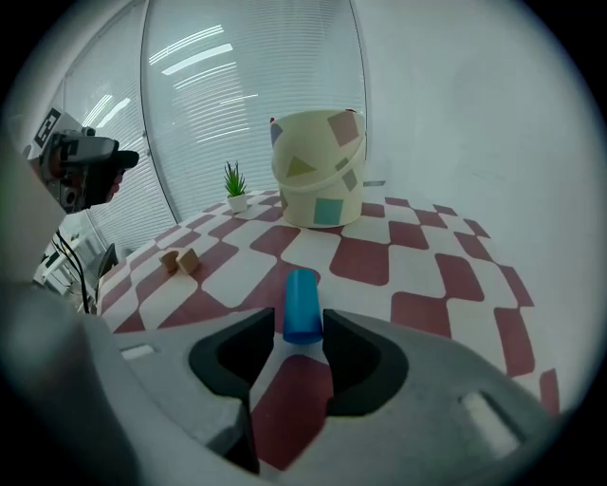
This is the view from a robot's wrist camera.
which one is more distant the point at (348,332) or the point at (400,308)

The farther one is the point at (400,308).

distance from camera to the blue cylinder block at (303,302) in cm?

Roughly 10.7 cm from the viewpoint.

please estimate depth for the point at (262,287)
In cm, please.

Approximately 16.1 cm.

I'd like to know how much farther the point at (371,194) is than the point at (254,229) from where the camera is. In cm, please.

Around 40.7 cm deeper.

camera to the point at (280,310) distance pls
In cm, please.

I'd estimate 13.5 cm.

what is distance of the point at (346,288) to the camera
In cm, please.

Roughly 15.0 cm.

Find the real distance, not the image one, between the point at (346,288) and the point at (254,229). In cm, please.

Roughly 21.0 cm.

